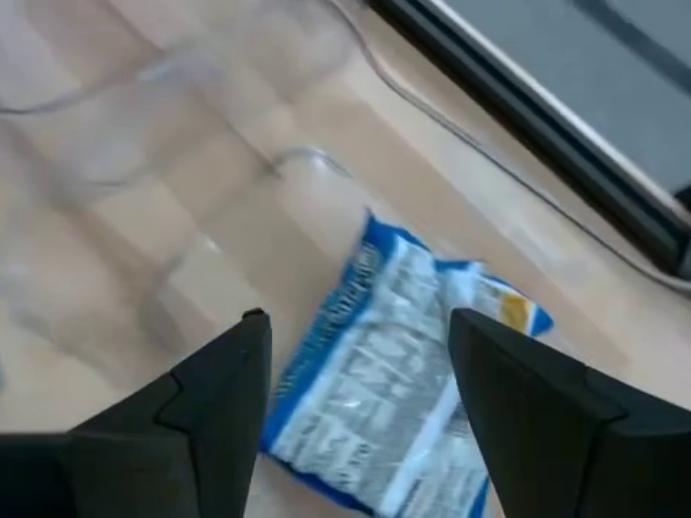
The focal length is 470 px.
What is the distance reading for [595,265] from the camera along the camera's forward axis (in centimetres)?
27.7

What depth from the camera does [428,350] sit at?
0.221 metres

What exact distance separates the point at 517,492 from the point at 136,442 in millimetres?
72

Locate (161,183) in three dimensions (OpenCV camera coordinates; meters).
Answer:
(-0.110, -0.046, 0.278)

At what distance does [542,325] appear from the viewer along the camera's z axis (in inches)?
8.94

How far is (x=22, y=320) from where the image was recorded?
25.1 centimetres

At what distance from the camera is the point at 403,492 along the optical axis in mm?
203

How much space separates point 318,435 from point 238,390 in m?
0.145

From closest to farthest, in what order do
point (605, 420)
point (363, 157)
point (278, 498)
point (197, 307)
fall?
1. point (605, 420)
2. point (278, 498)
3. point (197, 307)
4. point (363, 157)

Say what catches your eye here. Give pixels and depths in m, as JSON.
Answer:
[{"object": "blue-and-white snack packet", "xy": [409, 377], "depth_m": 0.216}]

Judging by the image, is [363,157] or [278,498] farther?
[363,157]

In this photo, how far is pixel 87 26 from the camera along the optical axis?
30.7 centimetres

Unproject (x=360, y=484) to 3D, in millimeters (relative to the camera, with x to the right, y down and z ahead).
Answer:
(6, 98, 205)

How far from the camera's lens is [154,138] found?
0.286 metres

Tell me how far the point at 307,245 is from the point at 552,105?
17.2 cm

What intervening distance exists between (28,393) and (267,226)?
155mm

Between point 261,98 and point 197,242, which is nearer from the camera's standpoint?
point 197,242

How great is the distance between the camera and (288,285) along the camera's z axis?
0.869 feet
